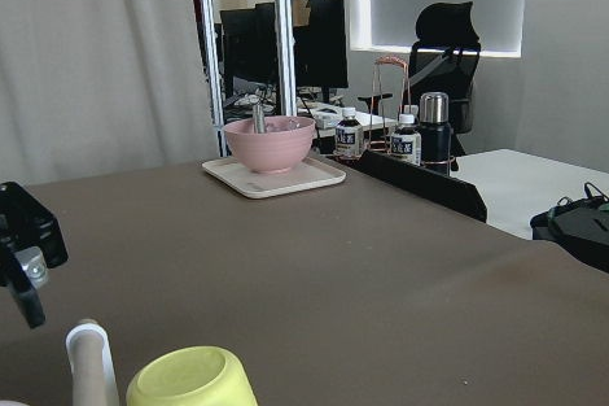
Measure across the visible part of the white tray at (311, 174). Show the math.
Real size ≈ 26.1 cm
Edges: (218, 177), (344, 177)
Apparent size = 344 - 218 = 126 px
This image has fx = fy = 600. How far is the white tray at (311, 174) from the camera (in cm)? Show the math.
Depth = focal length * real size / apparent size = 600 * 26.1 / 126 = 124.3 cm
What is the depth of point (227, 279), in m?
0.78
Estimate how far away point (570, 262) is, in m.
0.77
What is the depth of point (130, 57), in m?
1.84
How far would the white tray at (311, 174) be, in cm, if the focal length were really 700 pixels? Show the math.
Depth = focal length * real size / apparent size = 700 * 26.1 / 126 = 145.0 cm
